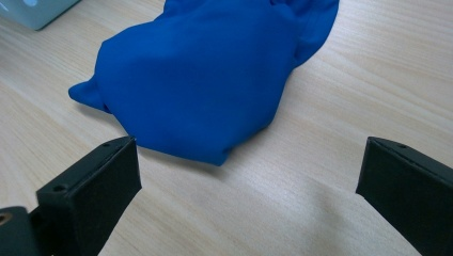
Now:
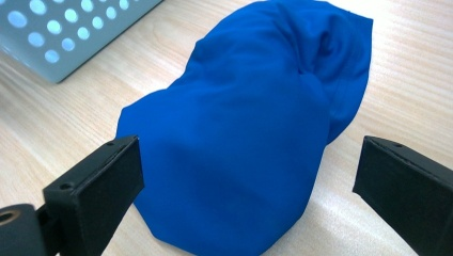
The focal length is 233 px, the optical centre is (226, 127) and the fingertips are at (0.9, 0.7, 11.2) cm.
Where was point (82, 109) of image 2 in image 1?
[64, 51]
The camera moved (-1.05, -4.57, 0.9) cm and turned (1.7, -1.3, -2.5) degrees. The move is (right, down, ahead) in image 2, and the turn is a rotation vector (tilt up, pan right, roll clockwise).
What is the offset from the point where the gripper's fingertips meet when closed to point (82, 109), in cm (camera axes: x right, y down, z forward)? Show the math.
In image 1: (64, 51)
Lens distortion: small
Without the rotation = (64, 51) rotated by (-1.7, 1.3, 2.5) degrees = (76, 53)
Parallax in y = 53 - 109 = -56 px
Pixels from centre = 53 - 127 = -74 px
Depth = (focal length · move down - pixels from centre · move ahead) / parallax = (233 · (-4.57) - (-74) · 0.9) / (-56) = (-1064.81 - (-66.6)) / (-56) = -998.21 / (-56) = 17.8 cm
Right of the camera = (x - centre x) · depth / focal length = (82 - 226) · 17.8 / 233 = -11.0 cm
Down from the camera = (y - centre y) · depth / focal length = (109 - 127) · 17.8 / 233 = -1.4 cm
Offset = (right, down, depth) - fingertips = (-11.0, -1.4, 17.8) - (0.9, 0.7, 11.2) = (-11.9, -2.1, 6.6) cm
Between the fingers? no
